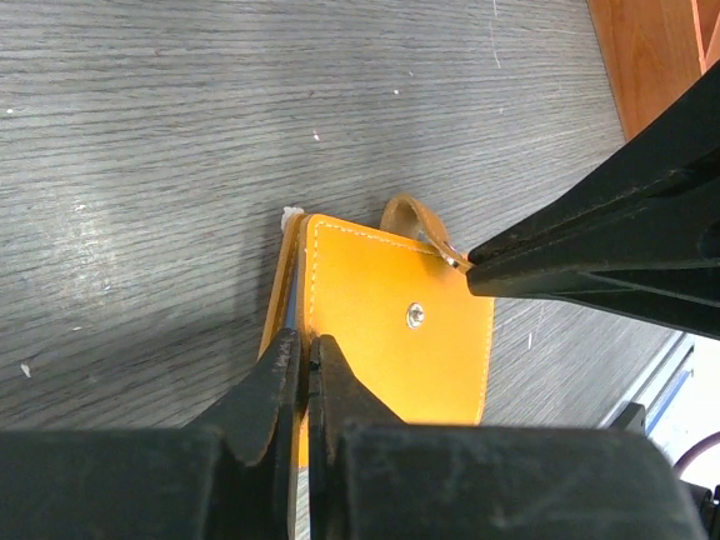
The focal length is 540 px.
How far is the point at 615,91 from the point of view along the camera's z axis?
36.0 cm

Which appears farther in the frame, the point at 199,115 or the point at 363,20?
the point at 363,20

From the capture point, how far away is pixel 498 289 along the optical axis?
17.1 cm

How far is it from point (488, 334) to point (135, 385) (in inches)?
5.28

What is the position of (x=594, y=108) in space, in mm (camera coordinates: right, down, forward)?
(141, -98, 343)

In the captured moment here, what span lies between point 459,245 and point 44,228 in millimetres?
168

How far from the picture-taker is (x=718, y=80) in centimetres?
11.5

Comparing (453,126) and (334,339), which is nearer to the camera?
(334,339)

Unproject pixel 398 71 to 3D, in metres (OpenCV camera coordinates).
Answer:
(0.013, -0.071, 0.197)

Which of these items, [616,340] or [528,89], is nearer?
[528,89]

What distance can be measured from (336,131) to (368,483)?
0.505ft

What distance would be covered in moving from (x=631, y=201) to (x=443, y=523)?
0.400 feet

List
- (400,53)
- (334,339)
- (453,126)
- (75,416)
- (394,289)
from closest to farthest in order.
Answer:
(75,416) < (334,339) < (394,289) < (400,53) < (453,126)

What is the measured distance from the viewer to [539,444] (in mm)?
35

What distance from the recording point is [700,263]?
4.54 inches

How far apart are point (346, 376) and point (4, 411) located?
72 millimetres

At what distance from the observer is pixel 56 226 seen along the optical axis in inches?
4.38

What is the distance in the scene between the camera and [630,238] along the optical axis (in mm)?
130

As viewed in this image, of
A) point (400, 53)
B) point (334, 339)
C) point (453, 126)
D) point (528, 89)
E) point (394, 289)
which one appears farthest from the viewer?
point (528, 89)

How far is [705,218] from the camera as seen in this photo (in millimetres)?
115

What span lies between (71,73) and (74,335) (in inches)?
2.26

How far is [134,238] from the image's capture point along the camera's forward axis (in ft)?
0.410

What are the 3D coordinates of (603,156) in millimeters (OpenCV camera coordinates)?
(154, -72, 360)
